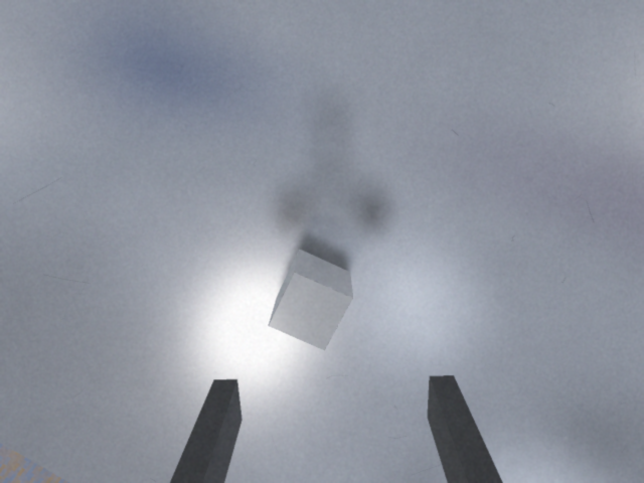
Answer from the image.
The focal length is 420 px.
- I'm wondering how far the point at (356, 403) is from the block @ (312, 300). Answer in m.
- 0.094 m
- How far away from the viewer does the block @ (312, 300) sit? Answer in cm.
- 20.1 cm
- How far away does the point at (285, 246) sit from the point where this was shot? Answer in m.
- 0.229 m
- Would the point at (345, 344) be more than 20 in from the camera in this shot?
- no
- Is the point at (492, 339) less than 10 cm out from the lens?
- no
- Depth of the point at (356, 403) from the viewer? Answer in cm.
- 25.8 cm
